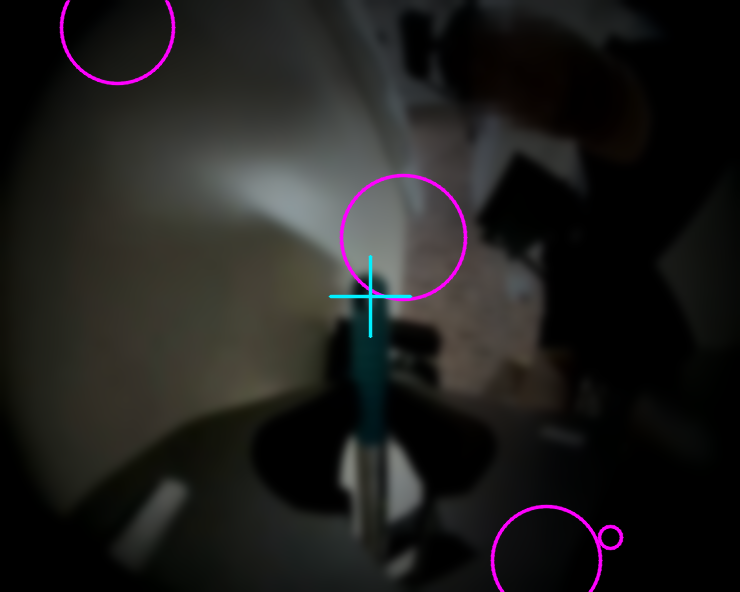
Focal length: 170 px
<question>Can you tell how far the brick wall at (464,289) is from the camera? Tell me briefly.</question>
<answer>Estimated at 1878 millimeters.</answer>
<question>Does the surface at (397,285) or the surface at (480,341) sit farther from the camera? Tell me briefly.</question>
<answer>It's the surface at (480,341).</answer>
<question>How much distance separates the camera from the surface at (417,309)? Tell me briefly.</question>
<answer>2017 millimeters, roughly.</answer>
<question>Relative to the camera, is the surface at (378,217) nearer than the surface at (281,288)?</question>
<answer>No.</answer>
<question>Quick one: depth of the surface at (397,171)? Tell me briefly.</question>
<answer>399 millimeters from the camera.</answer>
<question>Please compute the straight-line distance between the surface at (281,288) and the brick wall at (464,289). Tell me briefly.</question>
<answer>I get 2098 millimeters.</answer>
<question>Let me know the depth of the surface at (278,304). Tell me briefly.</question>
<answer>Looks like 122 millimeters.</answer>
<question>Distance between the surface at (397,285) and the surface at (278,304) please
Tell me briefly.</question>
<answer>I'd say 420 millimeters.</answer>
